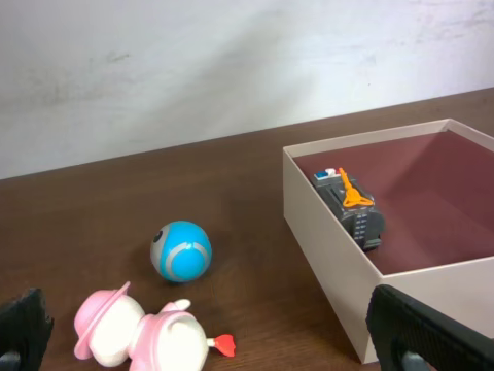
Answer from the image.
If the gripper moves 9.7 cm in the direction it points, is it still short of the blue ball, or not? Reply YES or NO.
YES
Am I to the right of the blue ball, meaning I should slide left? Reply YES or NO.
YES
